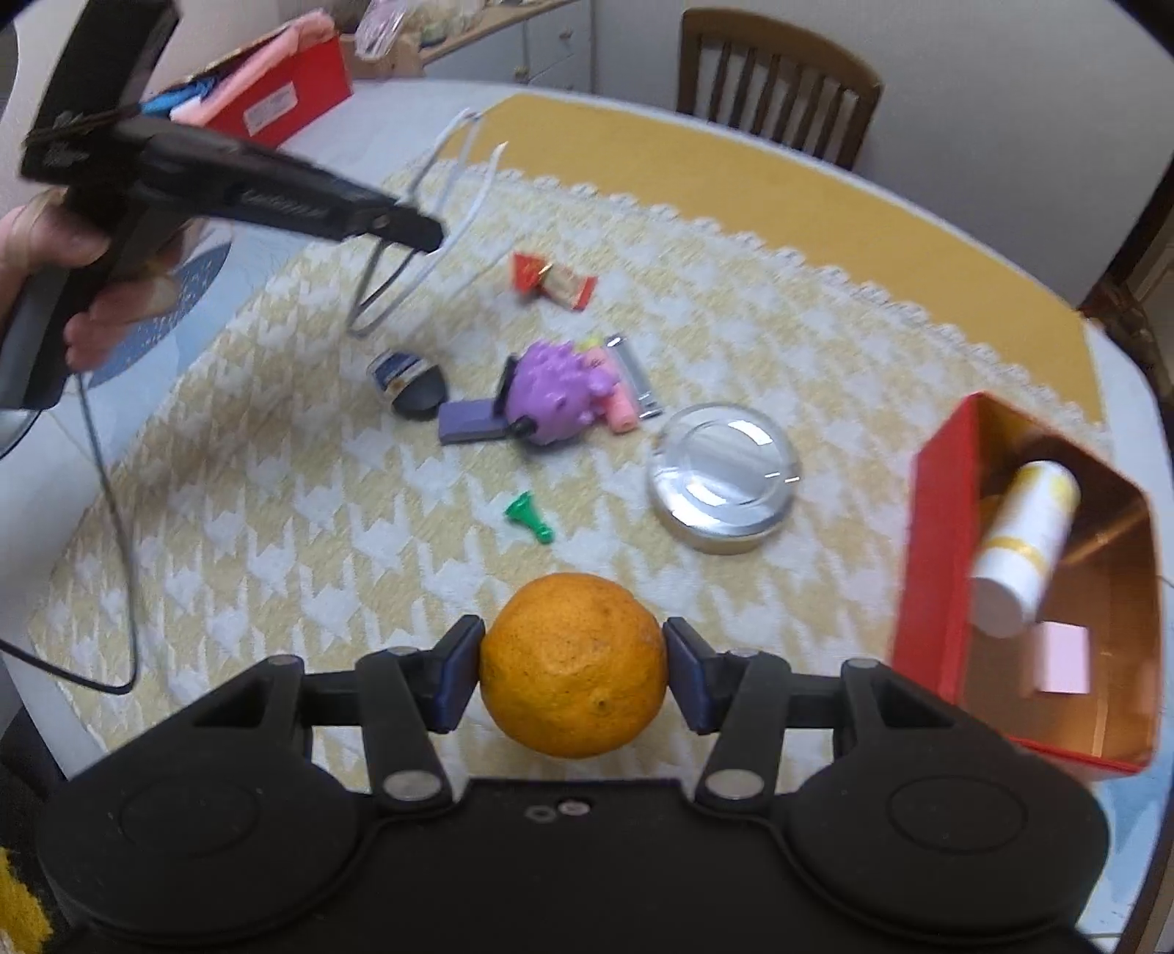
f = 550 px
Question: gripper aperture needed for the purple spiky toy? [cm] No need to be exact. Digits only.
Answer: 5

